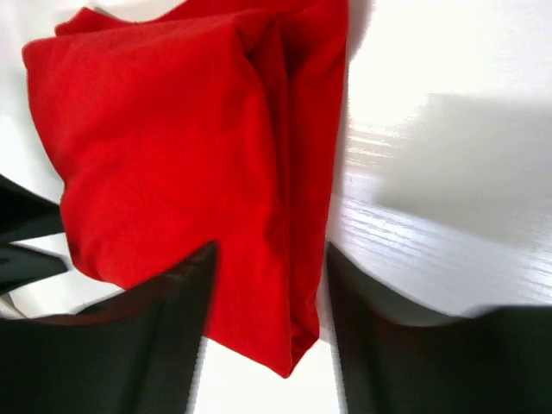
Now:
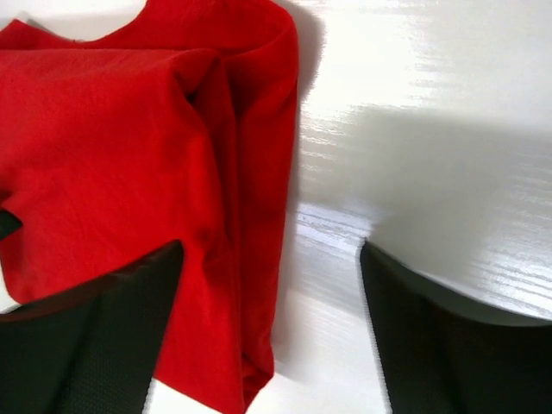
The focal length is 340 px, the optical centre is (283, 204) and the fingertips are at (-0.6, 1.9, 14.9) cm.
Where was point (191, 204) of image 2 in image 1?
[244, 162]
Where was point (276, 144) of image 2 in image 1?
[325, 104]
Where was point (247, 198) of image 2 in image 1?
[297, 158]
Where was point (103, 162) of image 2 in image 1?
[162, 128]
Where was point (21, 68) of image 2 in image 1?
[92, 46]
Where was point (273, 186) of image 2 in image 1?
[322, 146]
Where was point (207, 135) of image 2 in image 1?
[263, 93]
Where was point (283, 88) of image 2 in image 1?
[333, 46]
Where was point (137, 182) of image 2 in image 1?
[194, 145]
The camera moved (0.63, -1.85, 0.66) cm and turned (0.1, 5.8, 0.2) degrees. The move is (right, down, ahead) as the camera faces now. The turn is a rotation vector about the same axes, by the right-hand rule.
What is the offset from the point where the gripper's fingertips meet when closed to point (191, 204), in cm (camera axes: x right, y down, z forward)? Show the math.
In image 1: (244, 162)
Lens distortion: small
With the camera's turn undone = (244, 162) rotated by (-0.1, -5.8, -0.2) degrees = (208, 162)
Disparity in y = 162 - 204 = -42 px
Pixels from centre = 162 - 204 = -42 px
Depth = (focal length × move down - pixels from centre × move ahead) / disparity = (340 × (-1.85) - (-42) × 0.66) / (-42) = (-629 - (-27.72)) / (-42) = -601.28 / (-42) = 14.3 cm
Right of the camera = (x - centre x) × depth / focal length = (191 - 283) × 14.3 / 340 = -3.9 cm
Down from the camera = (y - centre y) × depth / focal length = (204 - 204) × 14.3 / 340 = 0.0 cm
Offset = (right, down, depth) - fingertips = (-3.9, 0.0, 14.3) - (-0.6, 1.9, 14.9) = (-3.3, -1.9, -0.6) cm
Would the fingertips close on that exact spot? maybe
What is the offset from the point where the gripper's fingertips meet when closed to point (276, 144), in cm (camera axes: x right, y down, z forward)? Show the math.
In image 1: (325, 104)
Lens distortion: small
With the camera's turn undone = (325, 104) rotated by (-0.1, -5.8, -0.2) degrees = (290, 105)
Disparity in y = 105 - 144 = -39 px
Pixels from centre = 105 - 204 = -99 px
Depth = (focal length × move down - pixels from centre × move ahead) / disparity = (340 × (-1.85) - (-99) × 0.66) / (-39) = (-629 - (-65.34)) / (-39) = -563.66 / (-39) = 14.5 cm
Right of the camera = (x - centre x) × depth / focal length = (276 - 283) × 14.5 / 340 = -0.3 cm
Down from the camera = (y - centre y) × depth / focal length = (144 - 204) × 14.5 / 340 = -2.6 cm
Offset = (right, down, depth) - fingertips = (-0.3, -2.6, 14.5) - (-0.6, 1.9, 14.9) = (0.3, -4.5, -0.4) cm
Would the fingertips close on that exact spot? no
